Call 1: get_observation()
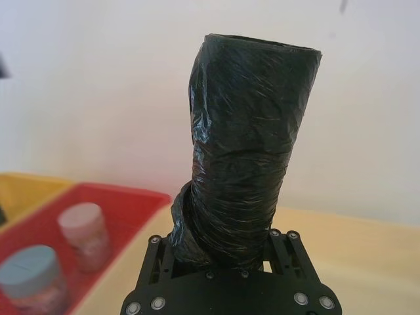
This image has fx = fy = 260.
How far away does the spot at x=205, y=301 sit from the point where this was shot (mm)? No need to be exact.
That's 102 mm.
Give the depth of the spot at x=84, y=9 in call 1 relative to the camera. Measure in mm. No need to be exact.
Looks like 351 mm.
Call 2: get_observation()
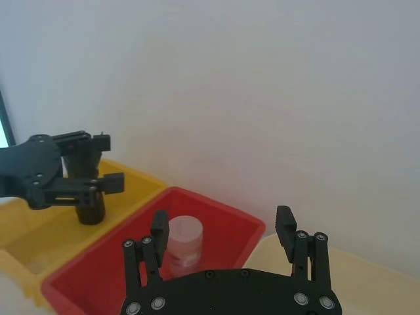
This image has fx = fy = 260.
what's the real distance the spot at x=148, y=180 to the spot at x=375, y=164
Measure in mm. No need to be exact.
That's roughly 351 mm.
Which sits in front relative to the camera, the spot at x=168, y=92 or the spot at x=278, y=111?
Looks like the spot at x=278, y=111.
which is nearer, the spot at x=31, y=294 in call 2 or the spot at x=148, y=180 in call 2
Pretty sure it's the spot at x=31, y=294 in call 2.
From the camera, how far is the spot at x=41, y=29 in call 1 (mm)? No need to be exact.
388 mm, roughly.
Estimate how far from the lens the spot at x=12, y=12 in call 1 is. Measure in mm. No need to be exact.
The depth is 408 mm.
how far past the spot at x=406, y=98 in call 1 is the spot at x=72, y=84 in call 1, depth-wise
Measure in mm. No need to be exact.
My estimate is 111 mm.
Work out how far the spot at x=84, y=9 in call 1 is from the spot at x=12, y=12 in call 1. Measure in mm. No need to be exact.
They're about 156 mm apart.
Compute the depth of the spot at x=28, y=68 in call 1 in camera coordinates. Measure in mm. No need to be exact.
The depth is 426 mm.
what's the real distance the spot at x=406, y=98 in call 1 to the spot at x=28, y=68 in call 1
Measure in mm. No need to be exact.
Just about 552 mm.
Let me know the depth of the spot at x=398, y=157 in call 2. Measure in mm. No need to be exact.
Roughly 290 mm from the viewpoint.
